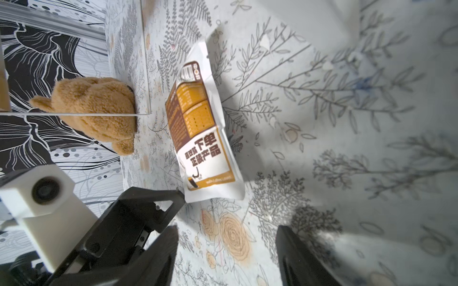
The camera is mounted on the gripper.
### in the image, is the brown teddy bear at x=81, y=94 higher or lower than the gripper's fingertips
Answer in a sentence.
In the image, the brown teddy bear at x=81, y=94 appears higher than the gripper's fingertips.

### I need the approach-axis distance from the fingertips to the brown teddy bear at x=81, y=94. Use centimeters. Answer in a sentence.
For the fingertips to be even with the brown teddy bear at x=81, y=94, the arm must advance 24.1 centimeters.

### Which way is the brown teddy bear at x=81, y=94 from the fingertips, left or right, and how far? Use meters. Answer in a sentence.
The arm's lateral step to align the jaws with the brown teddy bear at x=81, y=94 is 0.274 meters to the left.

